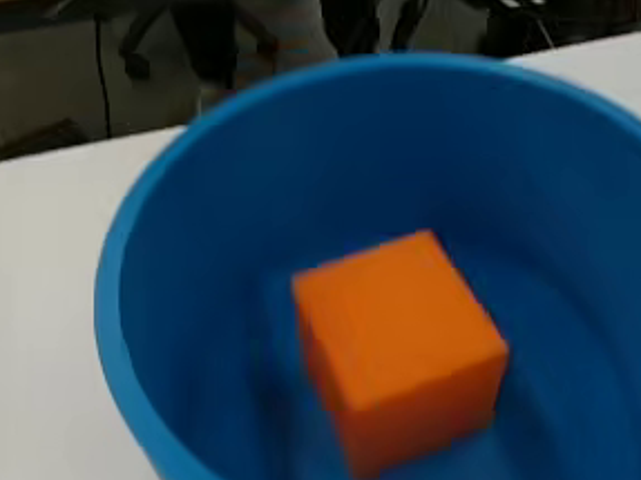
Query: How far is the cube at 398,340 from the bowl at 135,260? Give it in cm. Roughly is fine. Leave out the unit.
Result: 8
Query: How far into the scene is the bowl at 135,260, counting from the camera? Give it in cm. Roughly is fine. Leave out the unit.
Result: 19
Query: How far would I have to move to get from the spot at 403,349 to the spot at 309,275 in a straight line? Give it in cm. Roughly is fine. Leave out the unit.
Result: 4
